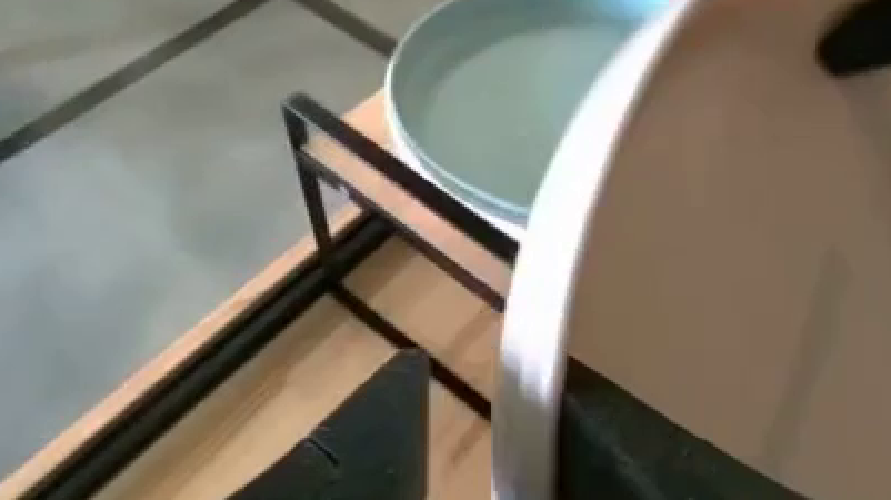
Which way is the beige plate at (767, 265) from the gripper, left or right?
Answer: Easy: right.
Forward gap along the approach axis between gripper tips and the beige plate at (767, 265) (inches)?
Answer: Looks like 2.0 inches.
